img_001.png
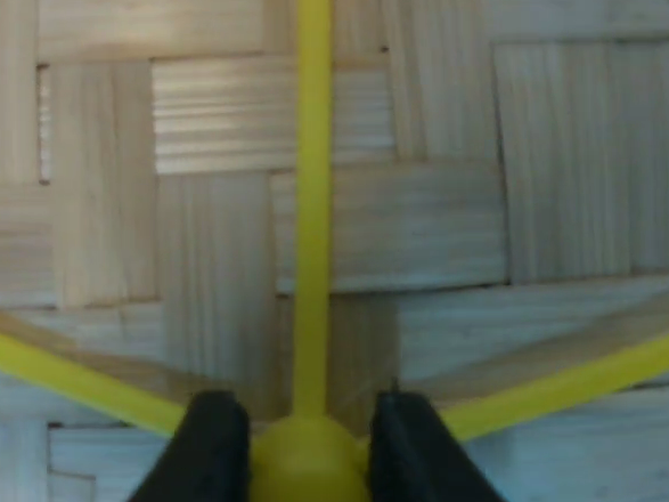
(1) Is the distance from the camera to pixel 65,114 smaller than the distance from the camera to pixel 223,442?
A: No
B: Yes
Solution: A
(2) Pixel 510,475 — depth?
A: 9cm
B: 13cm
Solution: B
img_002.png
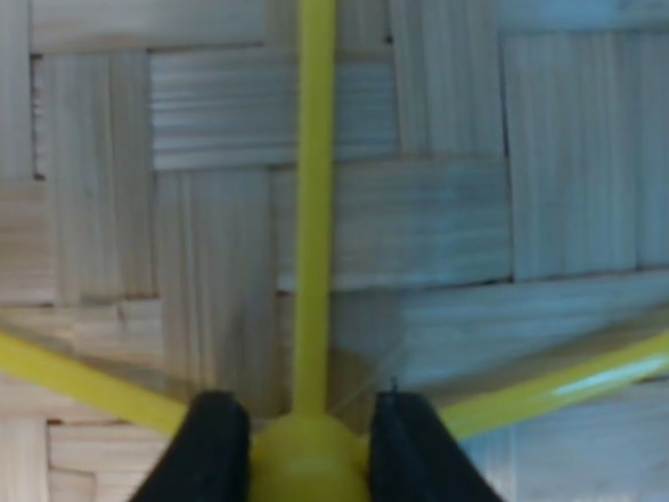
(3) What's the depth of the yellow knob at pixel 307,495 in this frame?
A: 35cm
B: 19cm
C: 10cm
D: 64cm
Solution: C
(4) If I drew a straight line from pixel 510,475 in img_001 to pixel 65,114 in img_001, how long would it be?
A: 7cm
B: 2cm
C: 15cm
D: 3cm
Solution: A
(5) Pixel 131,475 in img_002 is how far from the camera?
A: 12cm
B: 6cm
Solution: A
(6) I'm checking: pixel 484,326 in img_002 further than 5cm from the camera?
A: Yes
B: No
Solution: A
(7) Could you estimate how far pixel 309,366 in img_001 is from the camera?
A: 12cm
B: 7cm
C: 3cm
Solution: A
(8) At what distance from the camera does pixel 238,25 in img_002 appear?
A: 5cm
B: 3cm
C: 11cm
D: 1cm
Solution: C
